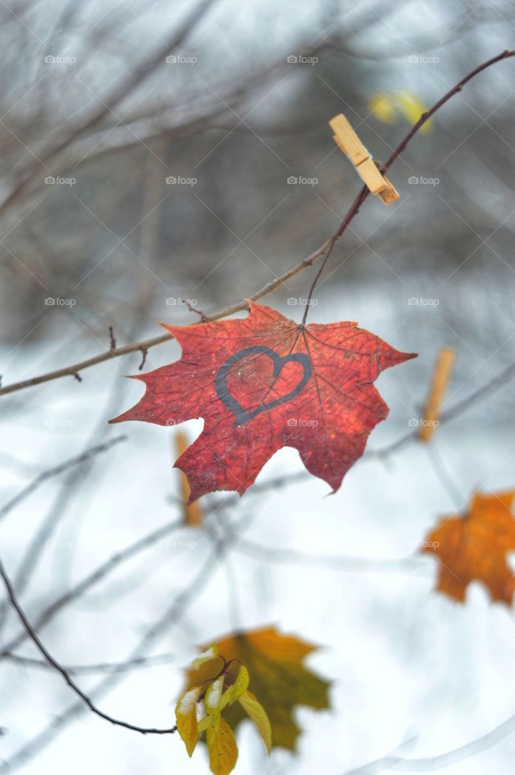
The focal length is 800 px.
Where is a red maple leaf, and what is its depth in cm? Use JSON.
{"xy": [268, 395], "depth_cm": 32.6}
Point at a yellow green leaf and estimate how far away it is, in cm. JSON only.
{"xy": [271, 680], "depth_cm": 50.5}
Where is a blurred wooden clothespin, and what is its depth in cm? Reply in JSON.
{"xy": [184, 487], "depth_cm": 50.8}
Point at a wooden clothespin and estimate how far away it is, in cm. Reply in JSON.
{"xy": [437, 392], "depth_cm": 49.3}
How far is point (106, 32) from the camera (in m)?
0.607
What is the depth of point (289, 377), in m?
0.331
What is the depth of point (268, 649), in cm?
50.6
